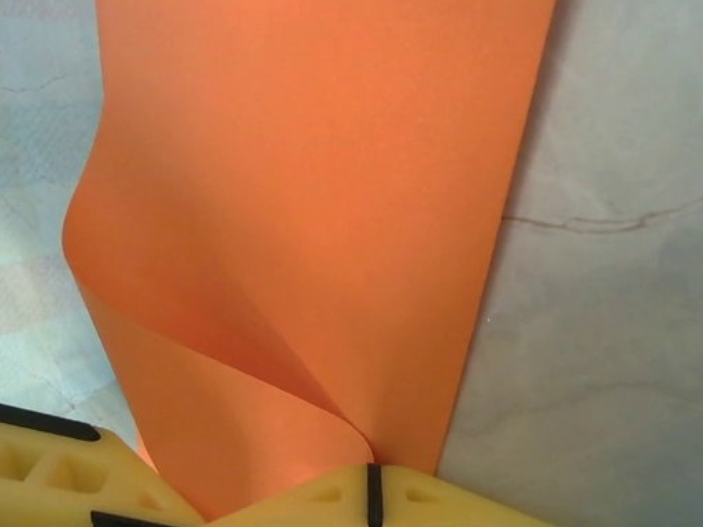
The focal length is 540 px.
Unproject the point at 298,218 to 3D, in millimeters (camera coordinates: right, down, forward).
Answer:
(-8, -7, 86)

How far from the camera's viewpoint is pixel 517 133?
0.06 metres

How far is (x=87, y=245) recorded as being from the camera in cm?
13.9

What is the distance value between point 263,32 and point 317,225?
2.9cm

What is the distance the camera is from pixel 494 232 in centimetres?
6.6

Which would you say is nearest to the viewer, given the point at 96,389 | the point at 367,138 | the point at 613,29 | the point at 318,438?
the point at 613,29

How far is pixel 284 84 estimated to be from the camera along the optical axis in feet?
0.27

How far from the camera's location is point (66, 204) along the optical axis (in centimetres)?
14.9

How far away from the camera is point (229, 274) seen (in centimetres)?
10.4

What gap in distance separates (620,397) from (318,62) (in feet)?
0.19

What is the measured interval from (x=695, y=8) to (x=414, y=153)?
0.106 ft

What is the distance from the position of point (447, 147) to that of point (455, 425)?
40 mm

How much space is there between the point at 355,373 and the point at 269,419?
0.100 feet

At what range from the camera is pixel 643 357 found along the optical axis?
0.189 ft

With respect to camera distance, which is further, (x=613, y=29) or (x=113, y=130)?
(x=113, y=130)

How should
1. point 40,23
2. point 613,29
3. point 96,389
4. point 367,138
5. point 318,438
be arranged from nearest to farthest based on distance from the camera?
point 613,29 → point 367,138 → point 318,438 → point 40,23 → point 96,389

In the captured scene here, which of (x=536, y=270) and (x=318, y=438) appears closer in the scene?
(x=536, y=270)

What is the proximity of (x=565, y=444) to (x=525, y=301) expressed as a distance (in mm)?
19

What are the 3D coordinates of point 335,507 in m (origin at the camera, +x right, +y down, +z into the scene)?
(-0.002, 0.034, 0.073)

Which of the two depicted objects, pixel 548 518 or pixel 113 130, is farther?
pixel 113 130

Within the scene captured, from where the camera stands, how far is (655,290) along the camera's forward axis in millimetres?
55

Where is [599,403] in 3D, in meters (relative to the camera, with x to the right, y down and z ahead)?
(0.030, 0.017, 0.062)

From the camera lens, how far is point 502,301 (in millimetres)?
68
